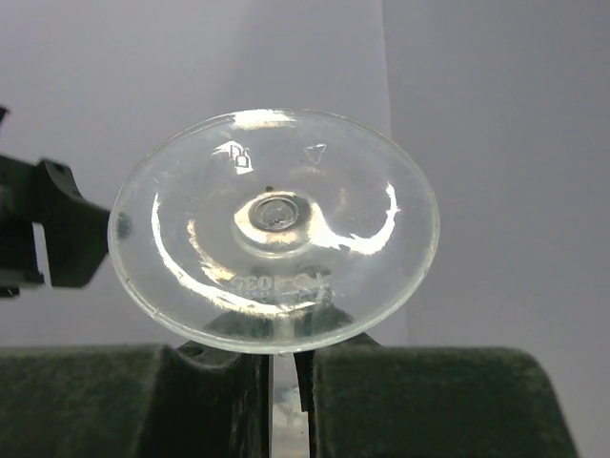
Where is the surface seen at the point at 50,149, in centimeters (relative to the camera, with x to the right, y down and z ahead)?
(-37.7, -12.0, 54.6)

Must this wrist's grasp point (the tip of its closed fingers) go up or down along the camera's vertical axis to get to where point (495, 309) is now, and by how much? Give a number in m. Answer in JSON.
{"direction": "down", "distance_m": 0.120}

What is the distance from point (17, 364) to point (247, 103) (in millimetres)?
667

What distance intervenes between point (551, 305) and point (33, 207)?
25.27 inches

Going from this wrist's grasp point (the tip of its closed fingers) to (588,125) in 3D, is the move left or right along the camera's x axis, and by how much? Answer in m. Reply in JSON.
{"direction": "right", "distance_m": 0.350}

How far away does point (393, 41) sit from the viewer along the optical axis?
0.721m

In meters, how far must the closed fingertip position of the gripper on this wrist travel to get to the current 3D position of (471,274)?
0.624

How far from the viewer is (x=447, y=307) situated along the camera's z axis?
771 mm

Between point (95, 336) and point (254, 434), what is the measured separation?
2.227 ft

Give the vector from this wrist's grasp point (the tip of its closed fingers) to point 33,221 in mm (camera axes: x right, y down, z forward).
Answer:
(-178, -24, 102)

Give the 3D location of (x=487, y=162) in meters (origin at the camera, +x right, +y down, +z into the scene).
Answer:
(0.289, -0.109, 0.596)

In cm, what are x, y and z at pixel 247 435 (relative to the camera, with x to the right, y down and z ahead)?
(-1.0, 3.3, 6.0)

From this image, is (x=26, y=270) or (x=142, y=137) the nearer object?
(x=26, y=270)

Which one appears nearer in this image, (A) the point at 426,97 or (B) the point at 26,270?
(B) the point at 26,270

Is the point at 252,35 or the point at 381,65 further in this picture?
the point at 381,65

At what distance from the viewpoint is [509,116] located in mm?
543

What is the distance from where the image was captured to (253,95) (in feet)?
2.147

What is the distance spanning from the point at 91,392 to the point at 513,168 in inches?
24.81

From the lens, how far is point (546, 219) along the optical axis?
530 mm

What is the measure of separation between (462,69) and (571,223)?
28.7 cm

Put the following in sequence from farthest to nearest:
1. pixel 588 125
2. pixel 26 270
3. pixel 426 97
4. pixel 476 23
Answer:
pixel 426 97 > pixel 476 23 > pixel 588 125 > pixel 26 270

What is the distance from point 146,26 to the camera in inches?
22.17

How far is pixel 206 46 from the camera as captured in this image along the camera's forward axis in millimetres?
605

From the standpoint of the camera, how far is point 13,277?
232mm

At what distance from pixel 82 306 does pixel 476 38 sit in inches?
29.53

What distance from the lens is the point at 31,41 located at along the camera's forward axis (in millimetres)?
510

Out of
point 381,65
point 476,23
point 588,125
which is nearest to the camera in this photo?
point 588,125
